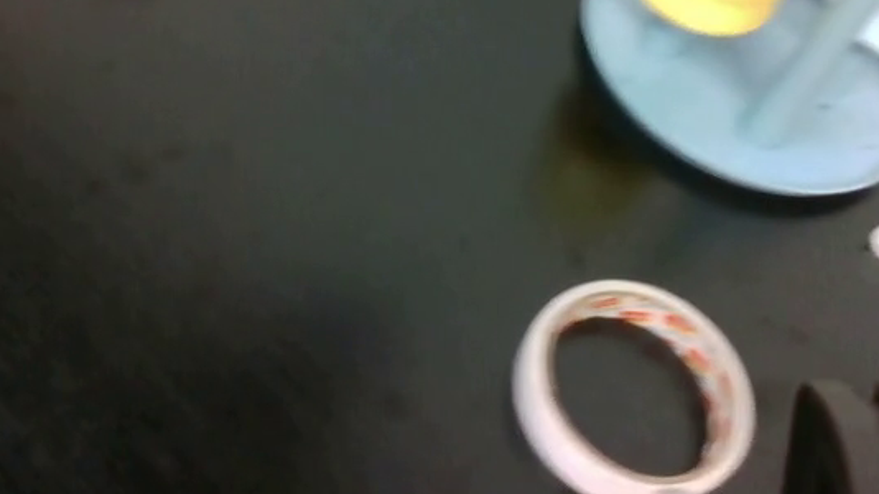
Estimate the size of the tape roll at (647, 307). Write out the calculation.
Physical span ≈ 9.0 cm
Edges: (544, 308), (720, 485)
Span in pixels = √((720 - 544)² + (485 - 308)²) = 250 px
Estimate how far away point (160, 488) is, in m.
0.334
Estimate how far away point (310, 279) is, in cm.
39.2
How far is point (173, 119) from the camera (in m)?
0.418
